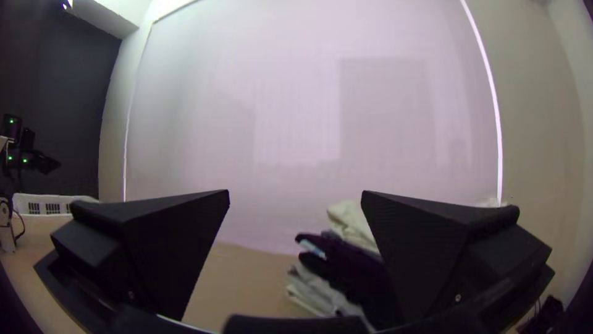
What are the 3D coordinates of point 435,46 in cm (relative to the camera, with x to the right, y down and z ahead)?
(53.0, -36.4, 62.5)

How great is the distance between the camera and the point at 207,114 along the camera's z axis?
840mm

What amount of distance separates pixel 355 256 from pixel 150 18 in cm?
186.7

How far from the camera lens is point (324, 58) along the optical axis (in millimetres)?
733

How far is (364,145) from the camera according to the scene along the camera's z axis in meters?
0.667

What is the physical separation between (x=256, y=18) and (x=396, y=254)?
1.003 m

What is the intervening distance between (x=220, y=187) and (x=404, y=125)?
709 millimetres

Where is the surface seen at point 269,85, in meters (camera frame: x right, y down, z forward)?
(-0.106, -0.212, 0.779)

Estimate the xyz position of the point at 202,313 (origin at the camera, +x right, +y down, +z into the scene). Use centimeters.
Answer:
(-15.7, 28.6, 24.0)

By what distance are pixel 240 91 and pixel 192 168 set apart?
0.386m

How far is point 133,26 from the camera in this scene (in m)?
1.130

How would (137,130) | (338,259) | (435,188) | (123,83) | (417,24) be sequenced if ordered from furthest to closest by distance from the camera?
(123,83), (137,130), (417,24), (435,188), (338,259)

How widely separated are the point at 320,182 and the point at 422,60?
0.579 metres

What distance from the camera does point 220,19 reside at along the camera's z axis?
90.1cm

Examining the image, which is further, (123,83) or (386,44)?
(123,83)

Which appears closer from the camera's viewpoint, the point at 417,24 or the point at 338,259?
the point at 338,259

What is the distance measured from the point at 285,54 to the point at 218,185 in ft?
1.888

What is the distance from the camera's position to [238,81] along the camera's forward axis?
81.8cm

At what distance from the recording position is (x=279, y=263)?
1.605ft

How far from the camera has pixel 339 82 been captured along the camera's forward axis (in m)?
0.711

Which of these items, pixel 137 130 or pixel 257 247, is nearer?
pixel 257 247

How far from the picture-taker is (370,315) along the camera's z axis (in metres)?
0.196

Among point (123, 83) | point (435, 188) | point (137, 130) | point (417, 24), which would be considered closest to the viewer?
point (435, 188)
